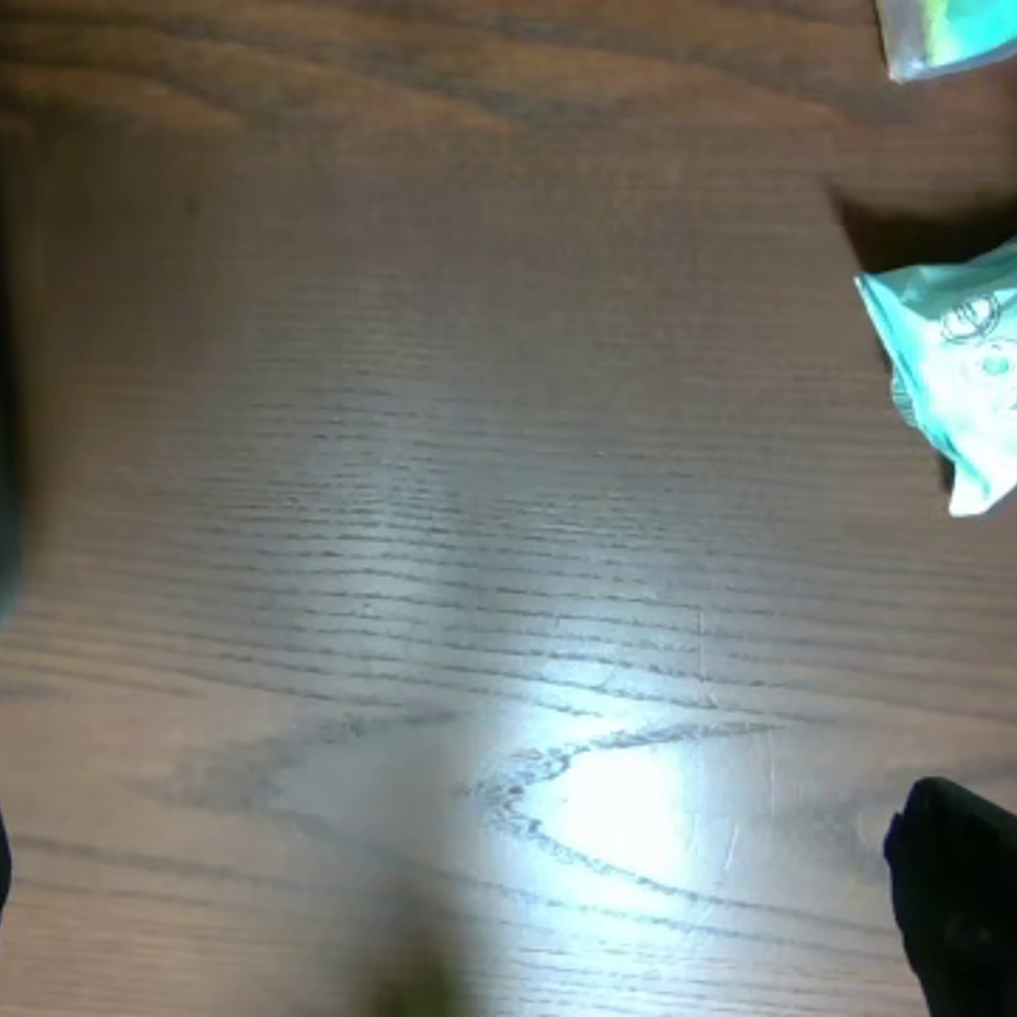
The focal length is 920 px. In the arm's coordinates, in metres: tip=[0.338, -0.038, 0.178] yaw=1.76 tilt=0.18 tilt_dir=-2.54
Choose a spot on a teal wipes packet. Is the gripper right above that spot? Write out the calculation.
Teal wipes packet: at (1012, 357)
Where the gripper would land: (482, 442)
Gap right in the image ≈ 0.127 m
Gap up in the image ≈ 0.033 m
Image right, in the arm's axes = (cos(yaw), sin(yaw)) = (cos(1.76), sin(1.76)) = (-0.188, 0.982)
Image up, in the arm's axes = (-sin(yaw), cos(yaw)) = (-0.982, -0.188)
Move = gap right · image right + gap up · image up = 0.127 · (-0.188, 0.982) + 0.033 · (-0.982, -0.188) = (-0.056, 0.119) m
Target = tip + move = (0.338, -0.038) + (-0.056, 0.119) = (0.282, 0.081) m
Distance to move = √((-0.056)² + 0.119²) = 0.132 m
Lined up (within 0.02 m)? 0.132 ≥ 0.02, so no
